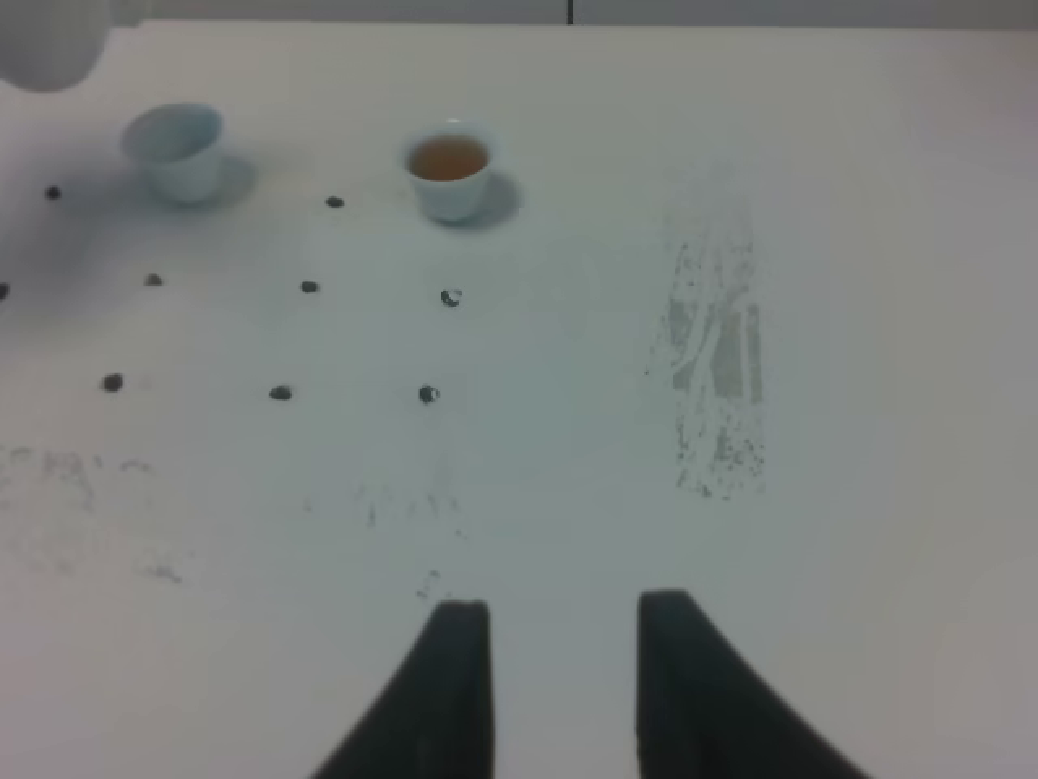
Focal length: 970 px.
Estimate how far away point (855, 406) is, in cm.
46.3
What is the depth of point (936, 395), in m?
0.464
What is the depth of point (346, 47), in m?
0.700
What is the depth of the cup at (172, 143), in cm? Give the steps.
Real span ≈ 5.5 cm
Opposite edges: (172, 104), (172, 202)
Span in pixels = 202 - 104 = 98 px
Depth = focal length · real span / span in pixels = 970 · 5.5 / 98 = 54.4 cm
